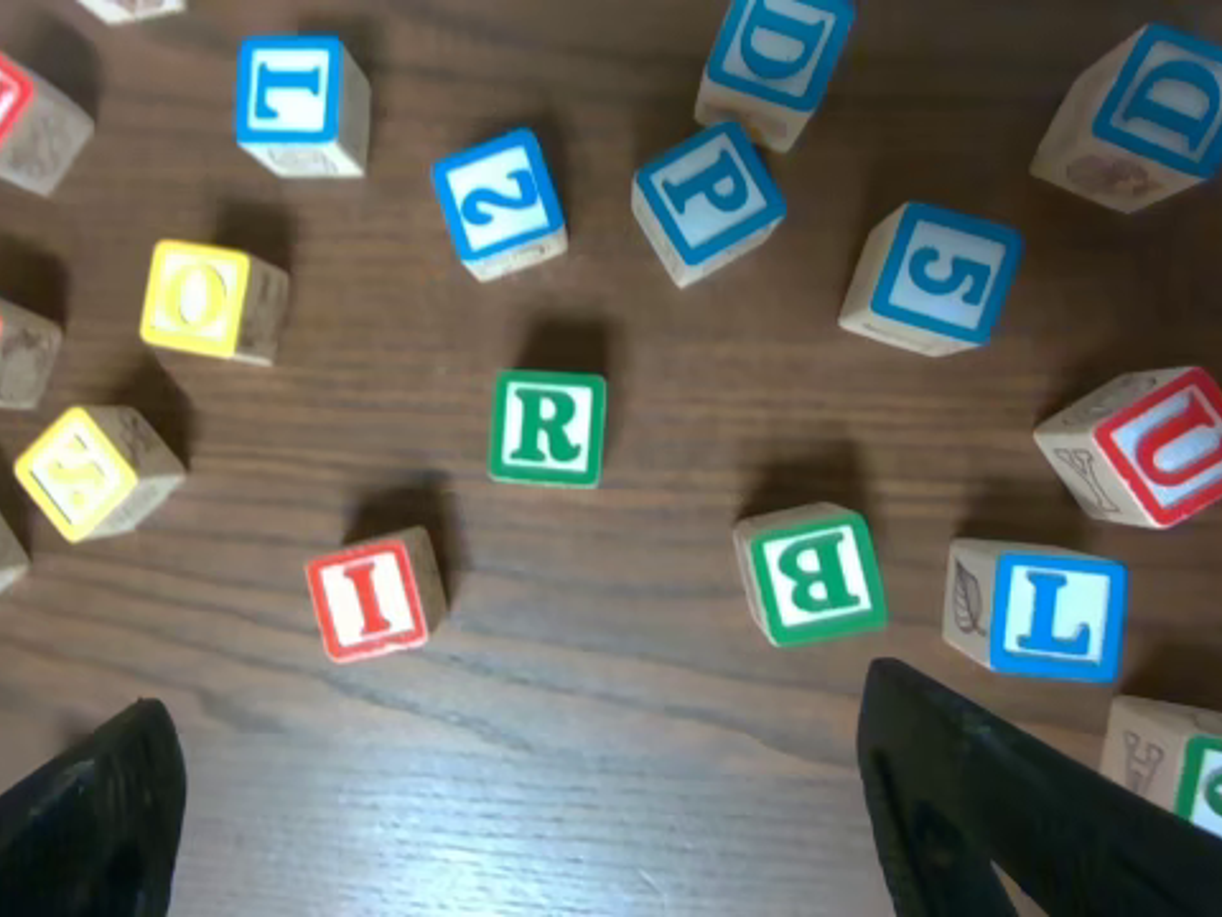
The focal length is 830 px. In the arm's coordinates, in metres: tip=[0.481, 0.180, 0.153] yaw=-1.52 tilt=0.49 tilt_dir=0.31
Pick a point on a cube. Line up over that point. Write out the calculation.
Cube: at (1144, 131)
Where the gripper would land: (567, 590)
Error right in the picture ≈ 0.142 m
Error up in the picture ≈ 0.119 m
Picture right, in the arm's axes = (cos(yaw), sin(yaw)) = (cos(-1.52), sin(-1.52)) = (0.051, -0.999)
Picture up, in the arm's axes = (-sin(yaw), cos(yaw)) = (0.999, 0.051)
Move = error right × picture right + error up × picture up = 0.142 × (0.051, -0.999) + 0.119 × (0.999, 0.051) = (0.126, -0.136) m
Target = tip + move = (0.481, 0.180) + (0.126, -0.136) = (0.607, 0.044) m
Distance to move = √(0.126² + (-0.136)²) = 0.185 m
Lined up to begin with (within 0.02 m)? 0.185 ≥ 0.02, so no
